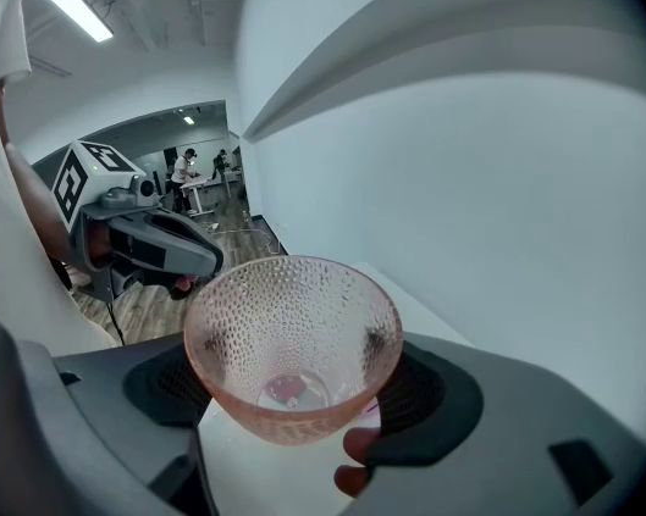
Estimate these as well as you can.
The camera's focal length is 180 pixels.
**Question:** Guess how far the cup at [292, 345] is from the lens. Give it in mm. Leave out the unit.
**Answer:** 86

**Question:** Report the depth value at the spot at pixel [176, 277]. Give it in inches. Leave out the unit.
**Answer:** 6.1

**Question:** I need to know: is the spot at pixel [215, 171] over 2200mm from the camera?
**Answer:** Yes.

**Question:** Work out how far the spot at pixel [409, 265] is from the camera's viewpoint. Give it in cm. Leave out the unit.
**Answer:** 58.0

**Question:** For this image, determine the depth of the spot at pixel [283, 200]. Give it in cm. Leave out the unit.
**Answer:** 175.4

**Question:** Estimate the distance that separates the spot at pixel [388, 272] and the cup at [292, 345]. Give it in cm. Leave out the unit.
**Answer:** 64.4

